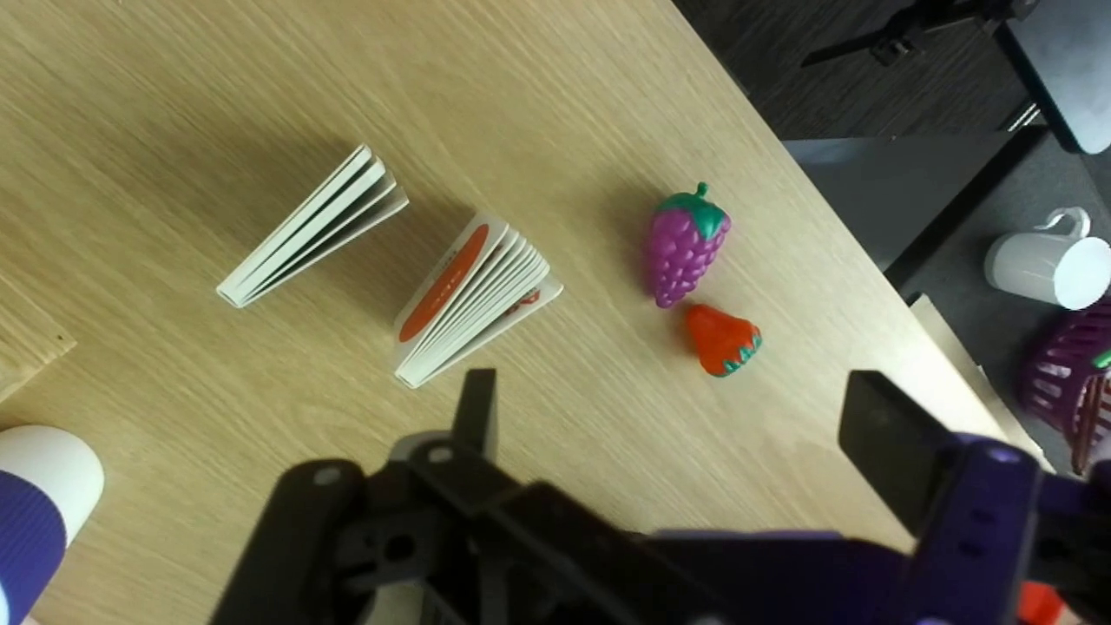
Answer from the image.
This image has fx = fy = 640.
Q1. Estimate how far from the lens the purple grapes is. (in m)
A1. roughly 0.392 metres

Q2. Depth reading at the red strawberry in m?
A2. roughly 0.429 metres

Q3. Could a parallel gripper set to 0.03 metres close around the red strawberry?
A3. no

Q4. Distance, the purple grapes near (684, 250) to the red strawberry near (719, 338) in m?
A4. roughly 0.074 metres

